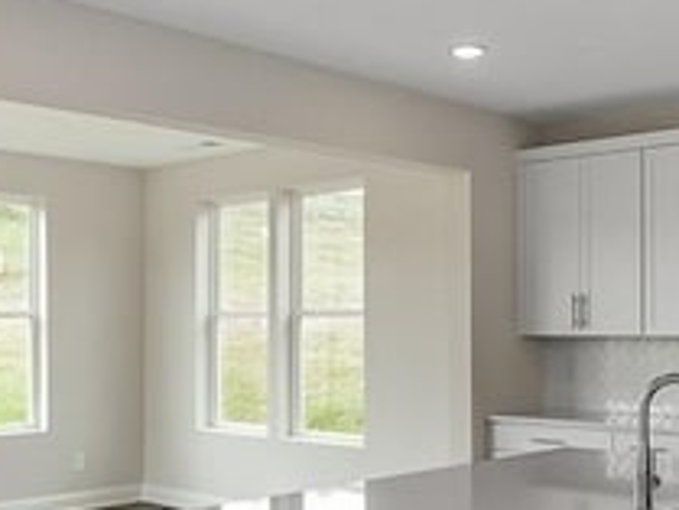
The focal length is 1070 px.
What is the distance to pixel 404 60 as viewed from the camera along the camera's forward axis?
5029 mm

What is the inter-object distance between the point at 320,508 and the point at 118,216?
610 cm

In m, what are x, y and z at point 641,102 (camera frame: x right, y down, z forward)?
(1.71, -0.86, 5.86)

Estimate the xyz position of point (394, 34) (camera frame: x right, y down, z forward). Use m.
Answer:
(0.25, -0.94, 4.59)

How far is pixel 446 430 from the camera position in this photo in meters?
6.26

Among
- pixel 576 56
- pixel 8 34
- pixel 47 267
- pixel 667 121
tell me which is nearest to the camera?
pixel 8 34

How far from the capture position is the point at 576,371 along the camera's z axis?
6250mm

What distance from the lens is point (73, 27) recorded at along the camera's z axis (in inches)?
167

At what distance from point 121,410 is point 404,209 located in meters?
3.23

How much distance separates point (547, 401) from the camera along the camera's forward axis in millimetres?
6372

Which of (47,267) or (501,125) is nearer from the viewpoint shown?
(501,125)

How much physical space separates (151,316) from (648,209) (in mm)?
4521

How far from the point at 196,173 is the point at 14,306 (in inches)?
64.7

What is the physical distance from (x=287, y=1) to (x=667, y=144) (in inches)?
92.2

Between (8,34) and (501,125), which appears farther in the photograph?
(501,125)

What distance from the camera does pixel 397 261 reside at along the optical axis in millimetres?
6761

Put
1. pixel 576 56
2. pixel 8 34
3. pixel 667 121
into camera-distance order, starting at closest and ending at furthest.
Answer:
1. pixel 8 34
2. pixel 576 56
3. pixel 667 121

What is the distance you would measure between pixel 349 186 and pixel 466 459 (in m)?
2.17

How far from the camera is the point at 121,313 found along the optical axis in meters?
8.67

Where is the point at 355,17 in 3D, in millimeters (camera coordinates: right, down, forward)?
(81, -951, 4360)

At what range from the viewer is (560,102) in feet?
19.2

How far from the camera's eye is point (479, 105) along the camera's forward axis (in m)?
5.98
